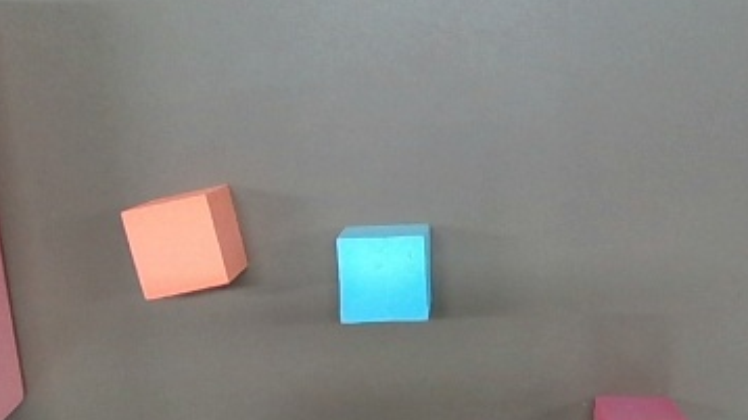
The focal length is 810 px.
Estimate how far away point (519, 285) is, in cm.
60.9
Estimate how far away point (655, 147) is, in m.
0.58
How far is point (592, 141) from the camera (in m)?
0.58
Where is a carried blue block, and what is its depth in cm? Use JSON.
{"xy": [381, 258], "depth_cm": 54.0}
